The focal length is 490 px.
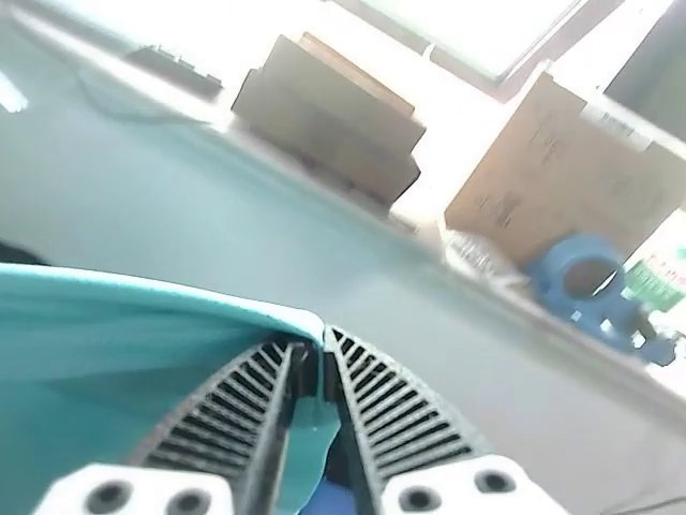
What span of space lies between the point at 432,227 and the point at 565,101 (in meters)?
0.185

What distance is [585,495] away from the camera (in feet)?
2.089

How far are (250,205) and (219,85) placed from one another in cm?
14.3

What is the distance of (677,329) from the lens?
576 millimetres

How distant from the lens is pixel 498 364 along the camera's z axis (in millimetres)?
563

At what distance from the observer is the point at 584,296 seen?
0.561 meters

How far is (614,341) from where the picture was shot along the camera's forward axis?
56.3cm

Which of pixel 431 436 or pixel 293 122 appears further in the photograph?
pixel 293 122

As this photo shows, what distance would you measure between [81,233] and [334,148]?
0.286 metres

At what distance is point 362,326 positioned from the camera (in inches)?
21.97

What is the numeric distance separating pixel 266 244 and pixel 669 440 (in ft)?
1.783

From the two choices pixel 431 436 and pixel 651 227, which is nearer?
pixel 431 436

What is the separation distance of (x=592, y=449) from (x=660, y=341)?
0.159 m

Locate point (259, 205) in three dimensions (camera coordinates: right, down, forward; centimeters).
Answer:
(-8.0, -4.7, 50.4)

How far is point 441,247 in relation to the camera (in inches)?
20.76

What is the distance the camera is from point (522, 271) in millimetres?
578

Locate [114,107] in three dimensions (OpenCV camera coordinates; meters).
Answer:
(-0.214, -0.137, 0.468)

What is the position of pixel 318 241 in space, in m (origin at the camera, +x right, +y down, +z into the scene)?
(-0.020, -0.009, 0.518)

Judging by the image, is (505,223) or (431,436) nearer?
(431,436)

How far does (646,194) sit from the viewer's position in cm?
52.4

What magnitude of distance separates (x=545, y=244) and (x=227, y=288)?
367 millimetres
